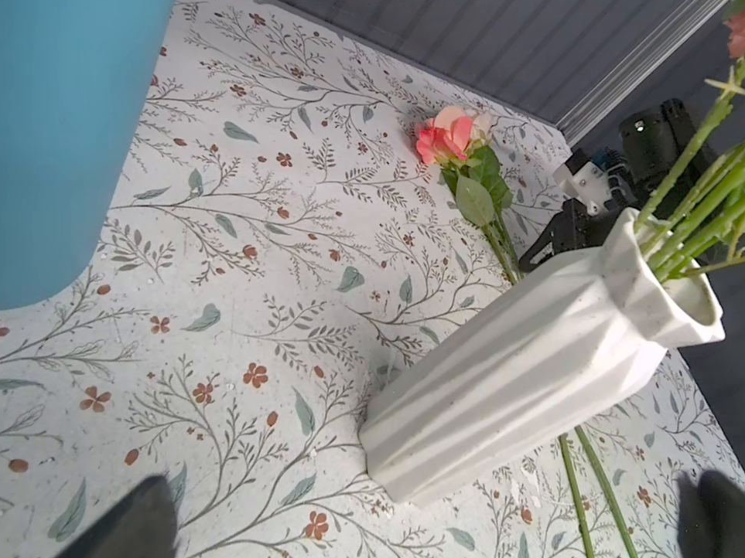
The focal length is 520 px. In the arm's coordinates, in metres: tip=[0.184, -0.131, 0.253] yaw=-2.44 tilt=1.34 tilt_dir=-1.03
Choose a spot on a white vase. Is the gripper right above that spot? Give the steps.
White vase: pixel (524, 375)
Spot straight below the gripper: below the picture
Offset right in the picture ≈ 0.130 m
Offset up in the picture ≈ 0.112 m
Picture right, in the arm's axes = (cos(yaw), sin(yaw)) = (cos(-2.44), sin(-2.44)) = (-0.764, -0.645)
Picture up, in the arm's axes = (-sin(yaw), cos(yaw)) = (0.645, -0.764)
Move = offset right × picture right + offset up × picture up = 0.130 × (-0.764, -0.645) + 0.112 × (0.645, -0.764) = (-0.027, -0.169) m
Goal = tip + move = (0.184, -0.131) + (-0.027, -0.169) = (0.157, -0.300) m
Distance to move = √((-0.027)² + (-0.169)²) = 0.171 m
Lined up (within 0.02 m)? 0.171 ≥ 0.02, so no
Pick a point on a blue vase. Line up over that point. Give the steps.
Blue vase: pixel (9, 103)
Spot straight below the gripper: below the picture
Offset right in the picture ≈ -0.124 m
Offset up in the picture ≈ 0.136 m
Picture right, in the arm's axes = (cos(yaw), sin(yaw)) = (cos(-2.44), sin(-2.44)) = (-0.764, -0.645)
Picture up, in the arm's axes = (-sin(yaw), cos(yaw)) = (0.645, -0.764)
Move = offset right × picture right + offset up × picture up = -0.124 × (-0.764, -0.645) + 0.136 × (0.645, -0.764) = (0.182, -0.024) m
Goal = tip + move = (0.184, -0.131) + (0.182, -0.024) = (0.366, -0.155) m
Distance to move = √(0.182² + (-0.024)²) = 0.184 m
Lined up before moving (within 0.02 m)? 0.184 ≥ 0.02, so no
